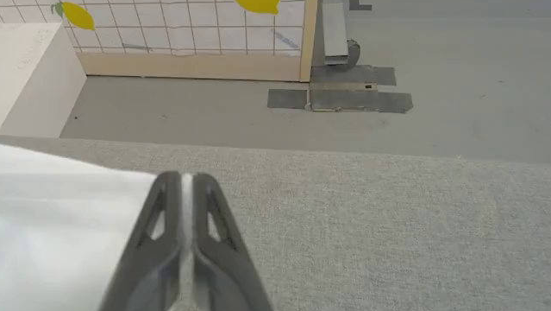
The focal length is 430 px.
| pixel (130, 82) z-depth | 0.862 m |
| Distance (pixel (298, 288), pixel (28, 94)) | 0.638 m |
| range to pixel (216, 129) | 0.789 m |
